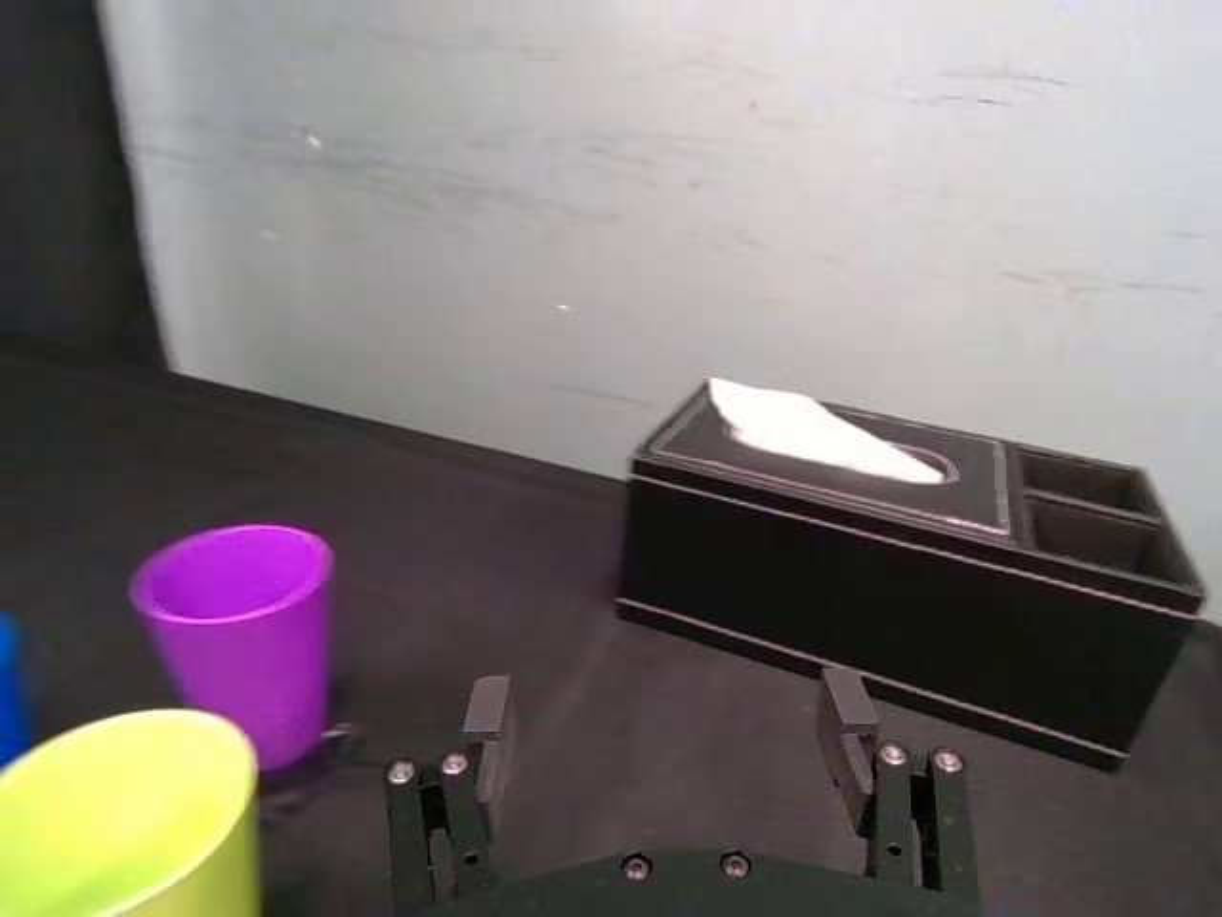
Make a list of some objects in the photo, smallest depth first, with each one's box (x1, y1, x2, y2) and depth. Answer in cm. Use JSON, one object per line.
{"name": "yellow cup", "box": [0, 709, 260, 917], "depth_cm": 21.7}
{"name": "blue cup", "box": [0, 613, 31, 768], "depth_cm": 24.2}
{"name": "purple cup", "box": [130, 525, 332, 770], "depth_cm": 25.1}
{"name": "black tissue box", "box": [617, 388, 1205, 768], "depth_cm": 30.4}
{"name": "white tissue", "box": [708, 378, 943, 485], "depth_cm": 37.4}

